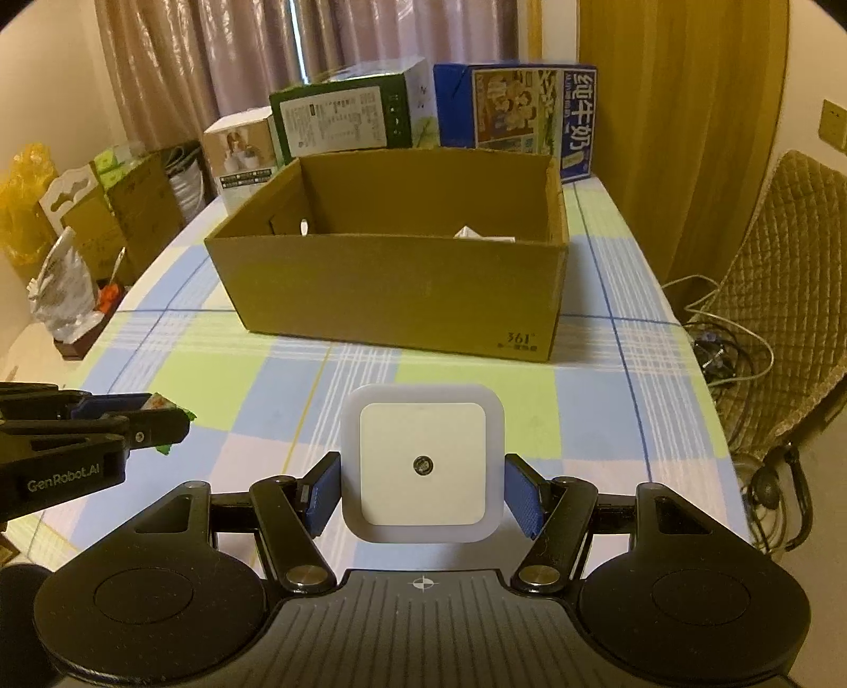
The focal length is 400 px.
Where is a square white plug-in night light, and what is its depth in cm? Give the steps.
Position in the image: (422, 450)
Edge pixels: (422, 385), (422, 542)
Apparent span = 542 − 385 = 157 px
Real span ≈ 5.6 cm
Distance = focal length × real span / apparent span = 400 × 5.6 / 157 = 14.3 cm
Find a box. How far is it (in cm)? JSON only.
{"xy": [380, 271], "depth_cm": 31.8}
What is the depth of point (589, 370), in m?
0.352
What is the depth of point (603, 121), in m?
0.595
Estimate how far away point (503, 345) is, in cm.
35.5
